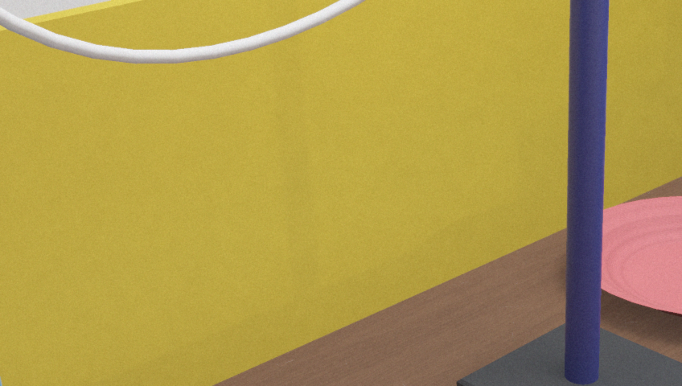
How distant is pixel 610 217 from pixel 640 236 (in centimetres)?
2.7

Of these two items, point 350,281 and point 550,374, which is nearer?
point 550,374

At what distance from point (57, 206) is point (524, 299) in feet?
1.120

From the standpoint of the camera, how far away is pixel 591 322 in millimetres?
657

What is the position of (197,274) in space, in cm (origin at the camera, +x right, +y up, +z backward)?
(-11.5, -6.6, -91.6)

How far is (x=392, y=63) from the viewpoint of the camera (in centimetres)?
98.6

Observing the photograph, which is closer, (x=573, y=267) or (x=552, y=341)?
(x=573, y=267)

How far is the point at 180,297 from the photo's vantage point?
911 mm

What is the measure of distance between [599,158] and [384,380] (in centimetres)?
20.4

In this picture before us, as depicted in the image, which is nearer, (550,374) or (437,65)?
(550,374)

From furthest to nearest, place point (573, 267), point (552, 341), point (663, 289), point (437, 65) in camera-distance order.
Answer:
point (437, 65) → point (663, 289) → point (552, 341) → point (573, 267)

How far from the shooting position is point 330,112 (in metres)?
0.958

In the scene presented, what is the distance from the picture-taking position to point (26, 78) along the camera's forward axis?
0.780m

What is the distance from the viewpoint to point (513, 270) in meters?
0.848

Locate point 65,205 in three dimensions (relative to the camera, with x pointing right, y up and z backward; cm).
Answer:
(-20.0, -0.9, -82.5)

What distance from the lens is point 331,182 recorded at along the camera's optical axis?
38.54 inches

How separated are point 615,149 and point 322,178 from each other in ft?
1.306

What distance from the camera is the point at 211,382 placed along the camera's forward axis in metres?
0.954

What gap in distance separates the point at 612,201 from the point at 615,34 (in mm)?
188

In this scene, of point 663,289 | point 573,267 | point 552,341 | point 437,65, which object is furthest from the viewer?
point 437,65

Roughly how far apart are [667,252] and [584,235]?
241mm

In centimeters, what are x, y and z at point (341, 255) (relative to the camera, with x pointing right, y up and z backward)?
(0.0, -5.5, -100.9)

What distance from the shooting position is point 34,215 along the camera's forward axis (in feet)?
2.662
